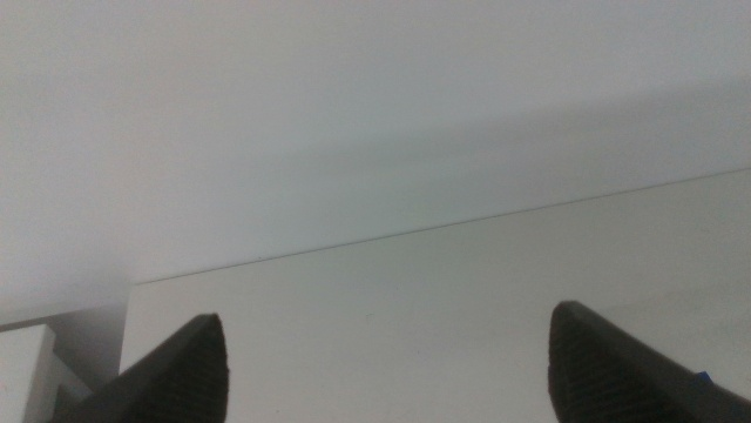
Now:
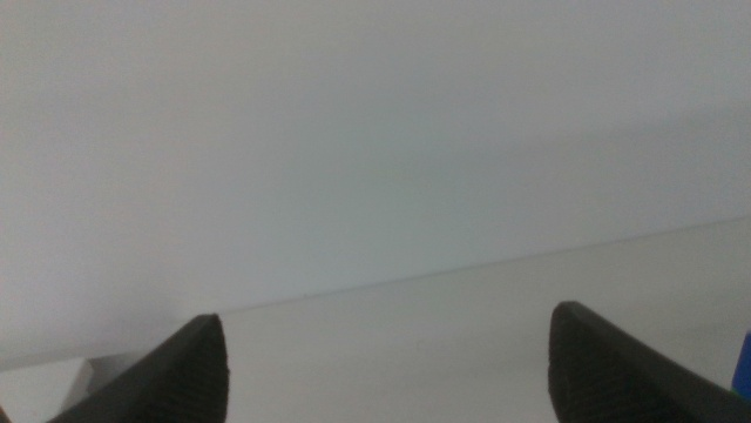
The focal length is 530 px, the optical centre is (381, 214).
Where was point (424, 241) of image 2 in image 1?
[377, 210]
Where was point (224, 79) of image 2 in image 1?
[165, 65]
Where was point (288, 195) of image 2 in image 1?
[240, 174]
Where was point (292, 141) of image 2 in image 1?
[243, 125]
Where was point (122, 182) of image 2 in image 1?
[60, 166]
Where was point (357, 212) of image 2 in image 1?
[311, 187]
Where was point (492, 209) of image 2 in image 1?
[444, 182]
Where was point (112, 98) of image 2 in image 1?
[38, 85]
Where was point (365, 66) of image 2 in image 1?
[321, 52]
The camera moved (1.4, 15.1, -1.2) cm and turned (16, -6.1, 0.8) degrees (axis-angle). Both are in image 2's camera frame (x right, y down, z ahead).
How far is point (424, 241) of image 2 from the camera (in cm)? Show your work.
Match in image 1: (377, 210)
Lens distortion: small
With the camera's turn undone = (377, 210) rotated by (-16, 6.1, -0.8) degrees = (436, 362)
Disparity in y = 362 − 241 = 121 px
Pixels from centre = 362 − 214 = 148 px
Depth = (focal length × move down − pixels from centre × move ahead) ÷ disparity = (530 × 15.1 − 148 × (-1.2)) ÷ 121 = (8003 − (-177.6)) ÷ 121 = 8180.6 ÷ 121 = 67.6 cm
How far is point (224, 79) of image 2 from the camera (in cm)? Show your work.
Match in image 1: (165, 65)
Lens distortion: small
With the camera's turn undone = (165, 65) rotated by (-16, 6.1, -0.8) degrees = (234, 222)
Disparity in y = 222 − 79 = 143 px
Pixels from centre = 222 − 214 = 8 px
Depth = (focal length × move down − pixels from centre × move ahead) ÷ disparity = (530 × 15.1 − 8 × (-1.2)) ÷ 143 = (8003 − (-9.6)) ÷ 143 = 8012.6 ÷ 143 = 56.0 cm
